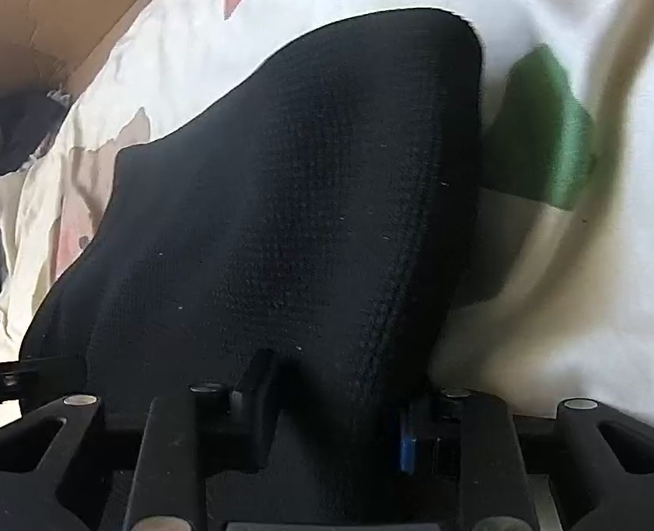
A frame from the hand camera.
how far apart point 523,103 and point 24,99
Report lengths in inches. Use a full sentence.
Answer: The vector from point 523,103 to point 24,99 has a length of 32.1 in.
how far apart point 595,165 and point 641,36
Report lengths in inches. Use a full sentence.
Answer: The vector from point 595,165 to point 641,36 has a length of 1.2 in.
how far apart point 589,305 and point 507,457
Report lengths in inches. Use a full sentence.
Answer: The vector from point 589,305 to point 507,457 has a length of 2.0 in.
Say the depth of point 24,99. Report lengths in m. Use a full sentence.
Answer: In this image, the depth of point 24,99 is roughly 0.749 m.
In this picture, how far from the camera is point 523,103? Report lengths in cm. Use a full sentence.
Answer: Seen from the camera, point 523,103 lies at a depth of 13.2 cm.
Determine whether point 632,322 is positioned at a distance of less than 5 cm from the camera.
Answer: no
